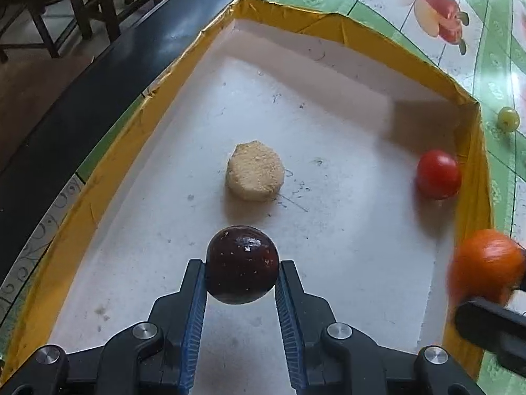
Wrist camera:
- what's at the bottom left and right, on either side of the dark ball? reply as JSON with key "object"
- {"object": "gripper fingers"}
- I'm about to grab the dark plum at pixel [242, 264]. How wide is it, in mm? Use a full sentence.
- The dark plum at pixel [242, 264] is approximately 27 millimetres in width.
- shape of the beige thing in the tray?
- short, roughly round cylinder
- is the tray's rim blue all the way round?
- No, the tray's rim is yellow.
